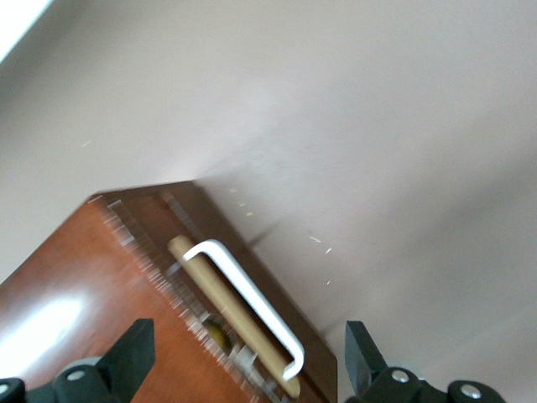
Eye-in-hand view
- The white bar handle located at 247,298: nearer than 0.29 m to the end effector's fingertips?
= yes
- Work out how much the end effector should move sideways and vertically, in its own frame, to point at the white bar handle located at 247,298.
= left 0.013 m, down 0.043 m
